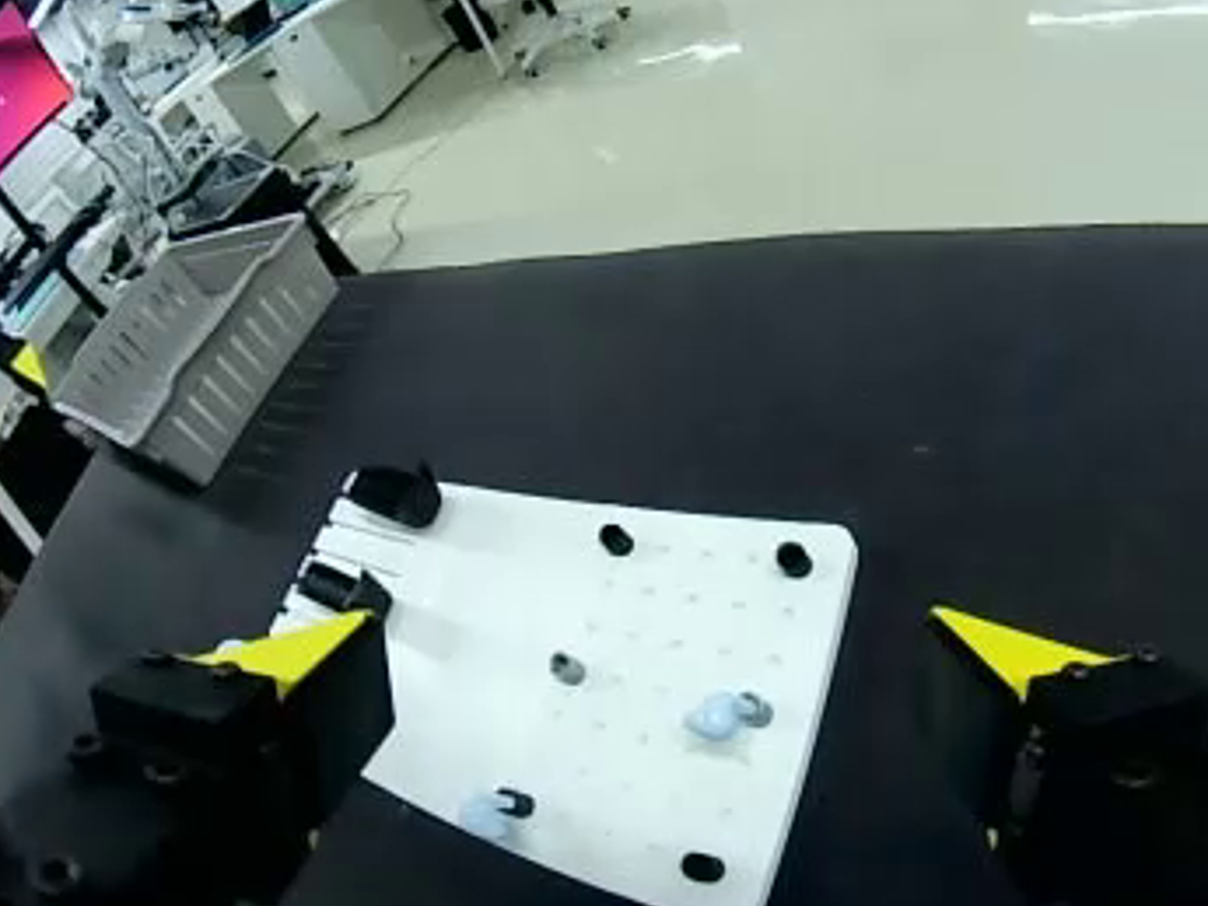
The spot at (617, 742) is 0 inches above the table.
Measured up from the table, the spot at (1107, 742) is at 7 inches.
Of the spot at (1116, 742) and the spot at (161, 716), the spot at (161, 716) is higher.
